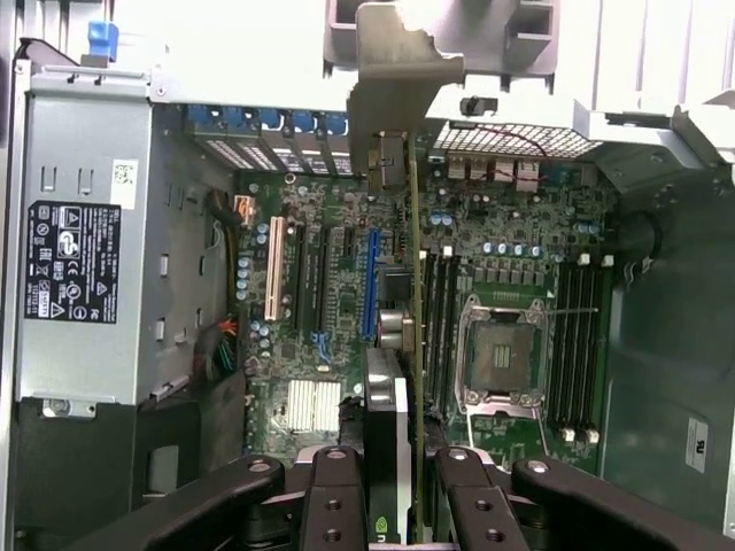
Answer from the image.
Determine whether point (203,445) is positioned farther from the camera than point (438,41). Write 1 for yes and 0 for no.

0

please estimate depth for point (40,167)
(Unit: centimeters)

24.0 cm

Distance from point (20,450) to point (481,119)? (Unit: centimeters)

30.5 cm

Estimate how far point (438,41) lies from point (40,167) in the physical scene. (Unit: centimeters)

32.3 cm

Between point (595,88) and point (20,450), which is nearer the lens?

point (20,450)

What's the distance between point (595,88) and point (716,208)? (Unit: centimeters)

18.7 cm

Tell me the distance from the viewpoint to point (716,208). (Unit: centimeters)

26.7 cm

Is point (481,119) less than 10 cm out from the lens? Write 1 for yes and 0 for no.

0

